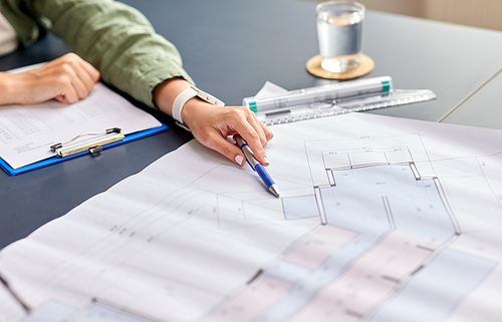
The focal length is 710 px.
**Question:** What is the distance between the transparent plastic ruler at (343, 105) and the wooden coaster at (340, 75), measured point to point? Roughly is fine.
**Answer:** about 9 centimeters

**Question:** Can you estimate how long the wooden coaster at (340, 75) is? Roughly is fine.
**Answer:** about 10 centimeters

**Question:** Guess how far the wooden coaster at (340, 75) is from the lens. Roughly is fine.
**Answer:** about 108 centimeters

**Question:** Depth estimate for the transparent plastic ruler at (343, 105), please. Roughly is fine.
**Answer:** about 101 centimeters

